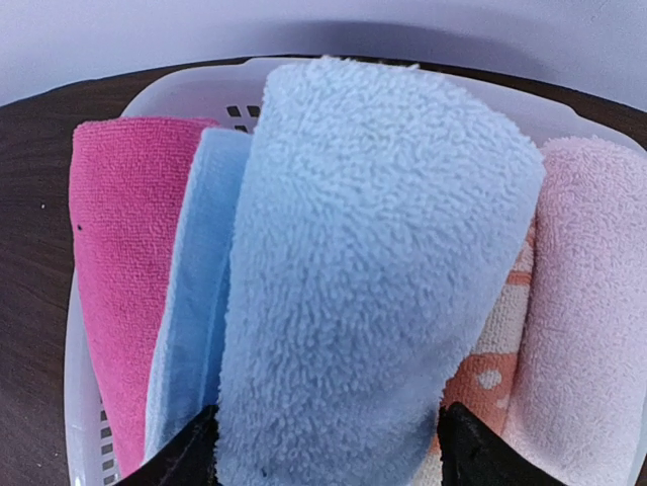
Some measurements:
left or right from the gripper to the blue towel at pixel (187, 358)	Left
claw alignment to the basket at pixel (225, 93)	Left: 5cm, up: 9cm
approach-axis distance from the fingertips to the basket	9cm
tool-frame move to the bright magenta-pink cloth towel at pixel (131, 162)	Left: 6cm, up: 7cm, forward: 3cm
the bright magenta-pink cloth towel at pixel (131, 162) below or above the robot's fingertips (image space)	Above
